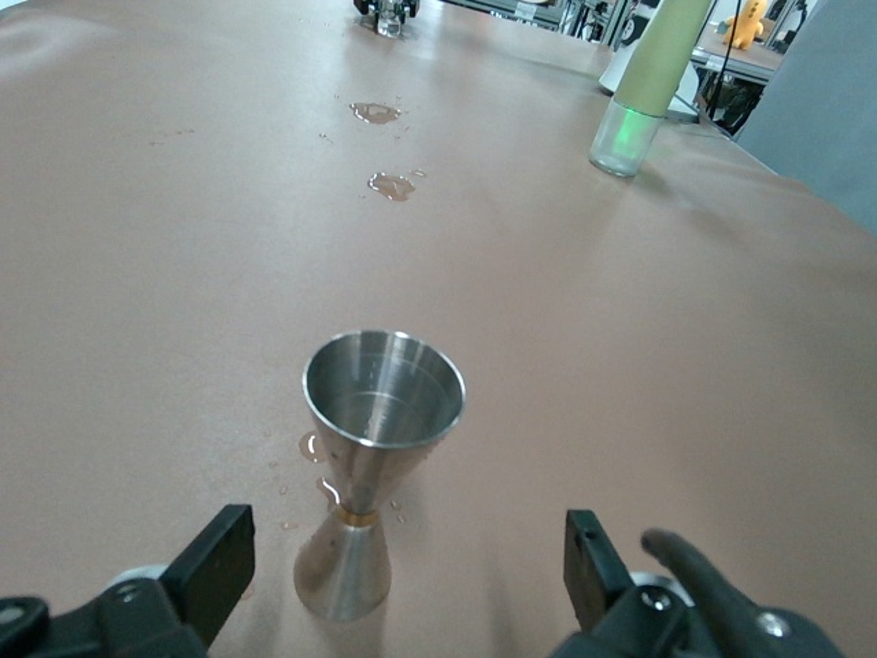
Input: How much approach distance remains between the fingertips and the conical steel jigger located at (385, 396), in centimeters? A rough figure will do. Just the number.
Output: 2
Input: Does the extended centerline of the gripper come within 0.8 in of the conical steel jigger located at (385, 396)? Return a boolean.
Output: false
